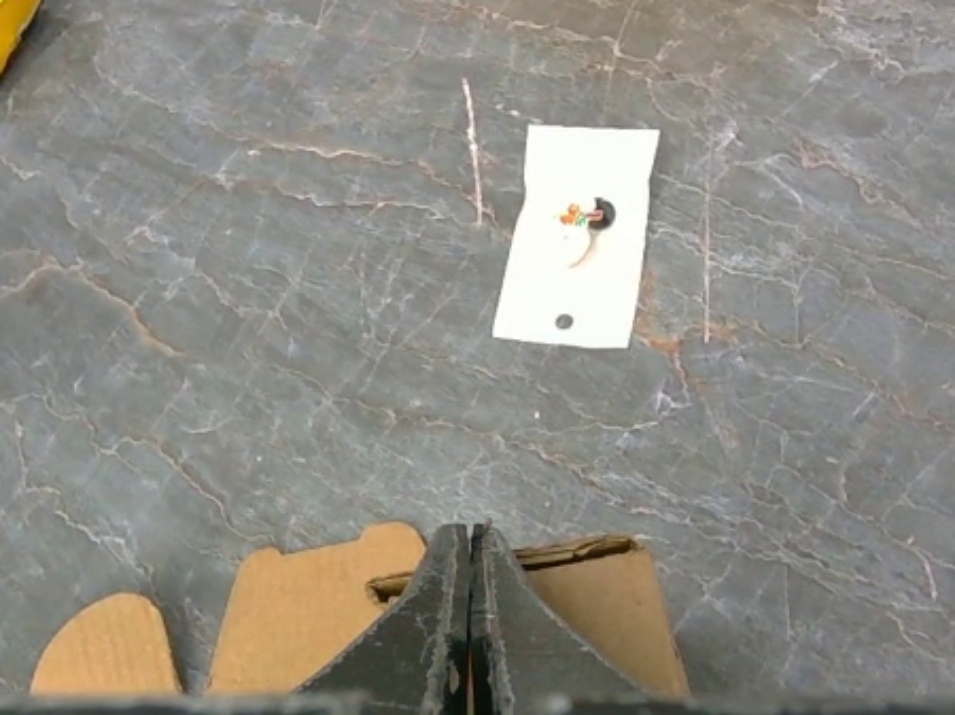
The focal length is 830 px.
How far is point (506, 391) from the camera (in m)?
0.264
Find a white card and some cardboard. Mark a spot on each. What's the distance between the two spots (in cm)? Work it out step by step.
White card: at (557, 300), depth ≈ 27.2 cm
Cardboard: at (298, 607), depth ≈ 24.9 cm
Difference across the image ≈ 12.5 cm
Depth difference = 27.2 − 24.9 = 2.3 cm
Total distance = √(difference across the image² + depth difference²) = √(12.5² + 2.3²) = 12.7 cm
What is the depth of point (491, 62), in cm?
31.6
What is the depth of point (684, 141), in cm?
28.6
